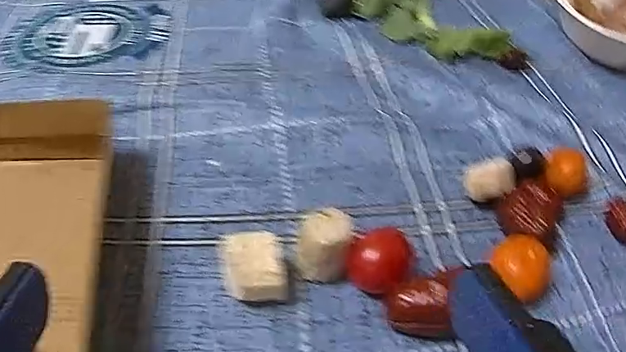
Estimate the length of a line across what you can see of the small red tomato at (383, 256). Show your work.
Real span ≈ 3.3 cm
Edges: (350, 282), (407, 238)
Span in the image = √((407 − 350)² + (282 − 238)²) = 72 px
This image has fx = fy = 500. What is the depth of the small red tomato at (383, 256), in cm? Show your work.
Depth = focal length × real span / span in the image = 500 × 3.3 / 72 = 22.9 cm
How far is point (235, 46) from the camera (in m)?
0.410
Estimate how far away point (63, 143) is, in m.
0.289
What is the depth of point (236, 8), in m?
0.468
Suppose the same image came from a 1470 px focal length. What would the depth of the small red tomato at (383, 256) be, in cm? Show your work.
Depth = focal length × real span / span in the image = 1470 × 3.3 / 72 = 67.4 cm
